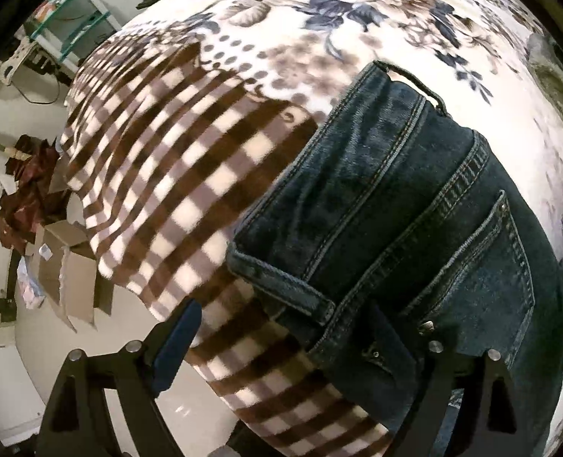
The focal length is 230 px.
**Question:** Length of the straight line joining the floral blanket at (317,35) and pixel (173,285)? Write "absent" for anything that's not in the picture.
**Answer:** 25.5 cm

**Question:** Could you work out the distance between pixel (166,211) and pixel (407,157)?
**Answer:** 15.7 cm

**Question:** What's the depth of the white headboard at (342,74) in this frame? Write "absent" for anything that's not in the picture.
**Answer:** absent

